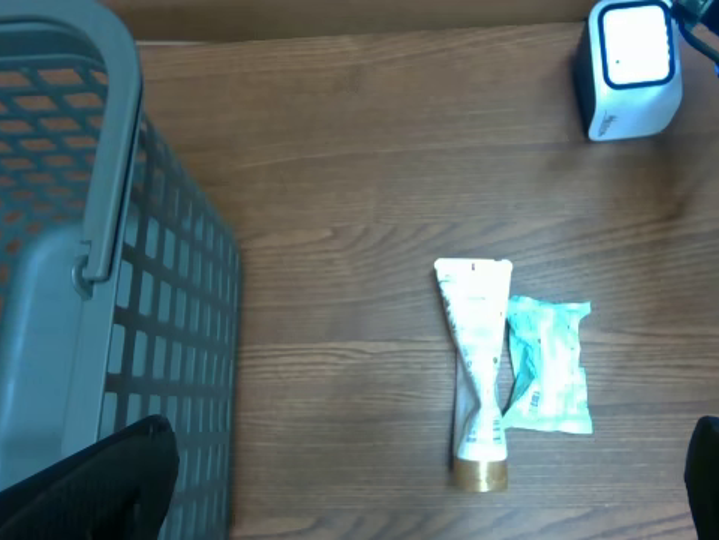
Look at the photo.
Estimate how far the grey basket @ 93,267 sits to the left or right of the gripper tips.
155 millimetres to the left
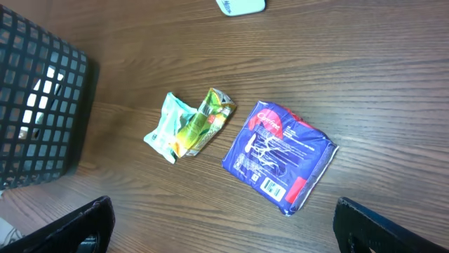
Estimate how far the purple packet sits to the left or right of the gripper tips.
77 millimetres to the right
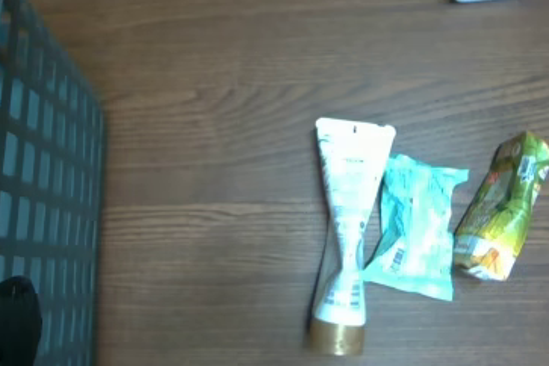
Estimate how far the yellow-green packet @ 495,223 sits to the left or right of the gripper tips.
180 millimetres to the right
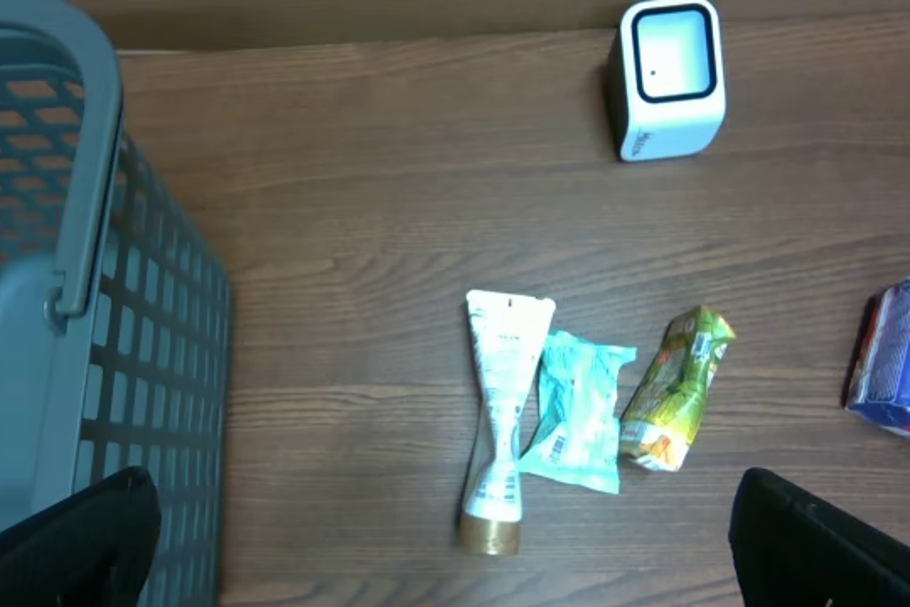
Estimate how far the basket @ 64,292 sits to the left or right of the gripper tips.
155 millimetres to the left
